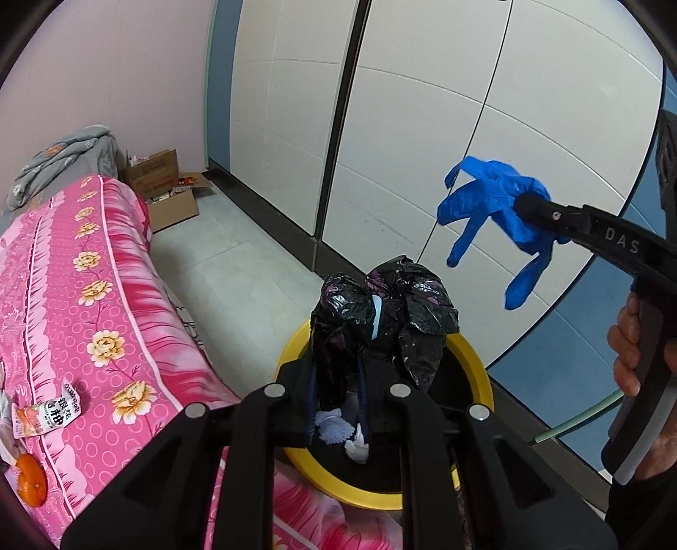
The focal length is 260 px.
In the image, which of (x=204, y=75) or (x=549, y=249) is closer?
(x=549, y=249)

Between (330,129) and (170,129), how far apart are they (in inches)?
45.86

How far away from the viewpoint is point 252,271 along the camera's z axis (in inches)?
42.34

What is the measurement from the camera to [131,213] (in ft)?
1.49

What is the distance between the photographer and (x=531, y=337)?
0.52m

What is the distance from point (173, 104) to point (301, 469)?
1726 millimetres

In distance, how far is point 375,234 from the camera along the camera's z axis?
0.78m

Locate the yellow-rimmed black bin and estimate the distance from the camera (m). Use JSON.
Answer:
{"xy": [474, 364], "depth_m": 0.303}

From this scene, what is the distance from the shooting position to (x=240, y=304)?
943mm

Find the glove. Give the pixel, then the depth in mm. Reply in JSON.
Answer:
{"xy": [491, 203], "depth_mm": 154}

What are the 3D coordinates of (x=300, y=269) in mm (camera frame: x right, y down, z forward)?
(-175, -25, 1134)

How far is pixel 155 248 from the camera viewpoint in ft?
3.45

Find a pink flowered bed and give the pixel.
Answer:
(85, 305)

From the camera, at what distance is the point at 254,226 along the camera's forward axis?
1.30 meters

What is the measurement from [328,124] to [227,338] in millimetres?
784

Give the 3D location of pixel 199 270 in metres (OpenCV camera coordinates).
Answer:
(-0.614, -0.021, 1.019)

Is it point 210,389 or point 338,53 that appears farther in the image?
point 338,53

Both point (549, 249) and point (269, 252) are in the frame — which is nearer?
point (549, 249)

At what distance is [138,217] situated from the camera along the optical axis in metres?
0.51

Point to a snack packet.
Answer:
(47, 415)

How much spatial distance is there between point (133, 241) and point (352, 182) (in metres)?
0.60

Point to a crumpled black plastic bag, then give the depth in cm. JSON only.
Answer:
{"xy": [381, 313], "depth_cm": 11.8}
